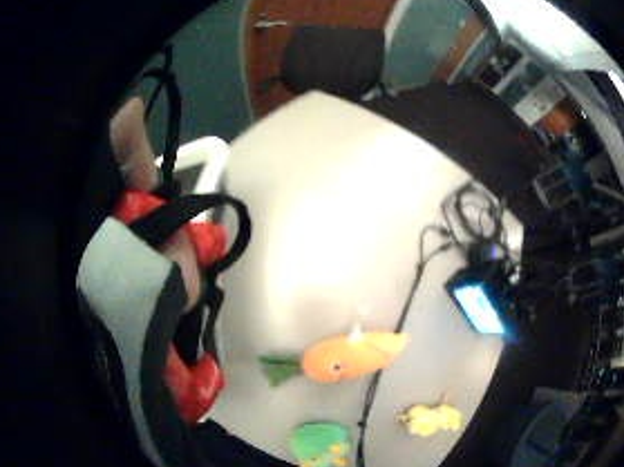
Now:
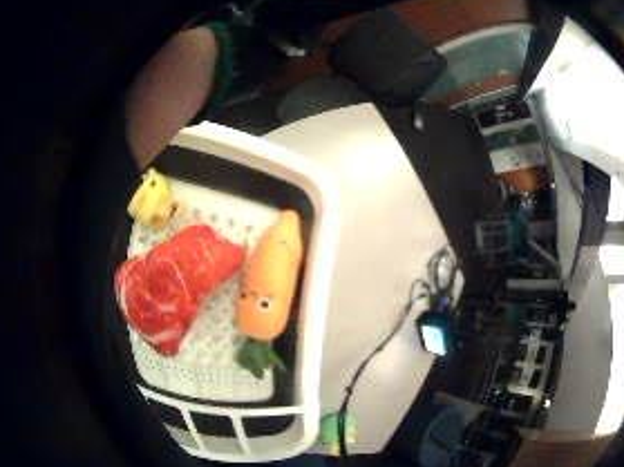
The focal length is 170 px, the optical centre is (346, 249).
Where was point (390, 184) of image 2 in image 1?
[351, 140]
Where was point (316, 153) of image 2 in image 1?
[265, 145]
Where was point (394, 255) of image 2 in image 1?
[377, 205]
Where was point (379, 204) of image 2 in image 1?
[340, 160]
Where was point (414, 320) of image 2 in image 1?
[443, 285]
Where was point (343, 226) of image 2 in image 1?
[298, 192]
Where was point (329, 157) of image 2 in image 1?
[278, 143]
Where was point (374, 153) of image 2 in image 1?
[326, 123]
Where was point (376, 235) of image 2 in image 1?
[343, 189]
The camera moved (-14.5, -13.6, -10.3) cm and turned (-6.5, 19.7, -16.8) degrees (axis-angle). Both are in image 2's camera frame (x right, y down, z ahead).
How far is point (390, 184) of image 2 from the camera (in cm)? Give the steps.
In image 1: (351, 140)
Lens distortion: too large to triangulate
Depth ≈ 44.1 cm
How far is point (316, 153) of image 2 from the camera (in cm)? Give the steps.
In image 1: (265, 145)
Lens distortion: too large to triangulate
Depth ≈ 34.4 cm
